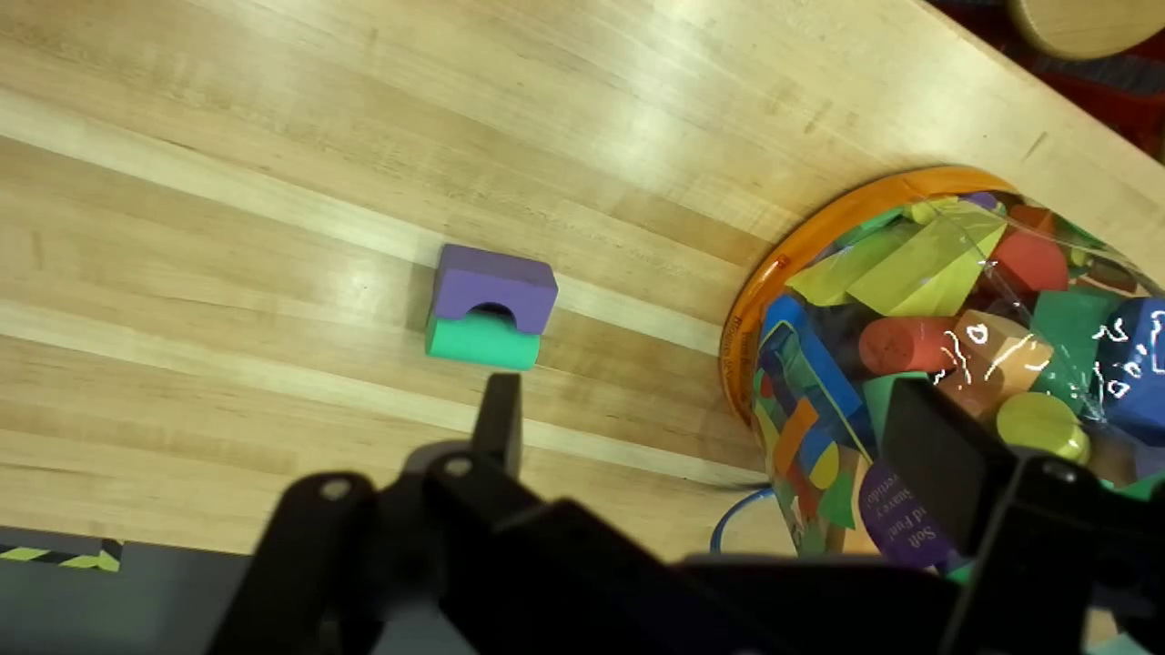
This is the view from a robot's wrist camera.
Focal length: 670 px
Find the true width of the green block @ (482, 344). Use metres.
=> 0.035 m
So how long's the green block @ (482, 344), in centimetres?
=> Approximately 7.7 cm.
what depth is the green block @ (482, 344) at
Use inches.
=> It's roughly 17.7 in from the lens.
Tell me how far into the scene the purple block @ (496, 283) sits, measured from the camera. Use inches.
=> Approximately 16.8 in.
